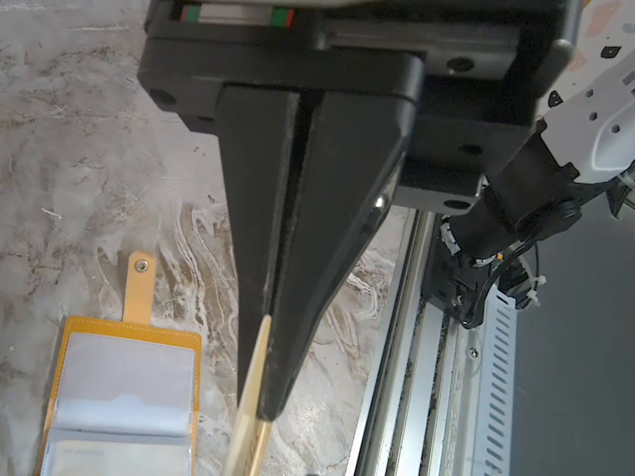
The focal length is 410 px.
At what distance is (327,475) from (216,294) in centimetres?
16.2

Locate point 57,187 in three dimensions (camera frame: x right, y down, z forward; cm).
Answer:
(-22.4, -4.1, 32.4)

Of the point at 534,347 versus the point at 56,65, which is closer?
the point at 56,65

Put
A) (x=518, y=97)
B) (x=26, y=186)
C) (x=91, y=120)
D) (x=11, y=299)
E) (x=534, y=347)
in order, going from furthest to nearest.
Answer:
1. (x=534, y=347)
2. (x=91, y=120)
3. (x=26, y=186)
4. (x=11, y=299)
5. (x=518, y=97)

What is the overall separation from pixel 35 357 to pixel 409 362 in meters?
0.330

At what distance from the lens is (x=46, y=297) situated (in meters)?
0.277

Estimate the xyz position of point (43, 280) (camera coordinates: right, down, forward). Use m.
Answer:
(-0.211, 0.030, 0.283)

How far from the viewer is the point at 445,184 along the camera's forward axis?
14.5cm

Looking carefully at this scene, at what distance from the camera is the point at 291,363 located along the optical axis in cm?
11.0

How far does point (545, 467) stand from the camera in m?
0.436

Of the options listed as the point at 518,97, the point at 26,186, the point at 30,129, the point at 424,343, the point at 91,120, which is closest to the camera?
the point at 518,97

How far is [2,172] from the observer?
0.306 metres

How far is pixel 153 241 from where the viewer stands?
0.345 meters

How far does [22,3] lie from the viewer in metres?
0.403

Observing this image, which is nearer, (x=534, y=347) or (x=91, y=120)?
(x=91, y=120)

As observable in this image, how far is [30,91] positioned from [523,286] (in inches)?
22.36

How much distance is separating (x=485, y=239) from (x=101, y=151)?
0.405 meters

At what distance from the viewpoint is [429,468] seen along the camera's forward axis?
375 mm

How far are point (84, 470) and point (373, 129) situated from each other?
0.857ft

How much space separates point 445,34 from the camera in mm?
107

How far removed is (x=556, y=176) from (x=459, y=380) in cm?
19.2

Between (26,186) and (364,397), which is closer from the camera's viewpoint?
(26,186)

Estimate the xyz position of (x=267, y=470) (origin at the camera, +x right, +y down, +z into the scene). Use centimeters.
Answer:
(-3.9, 16.4, 30.1)
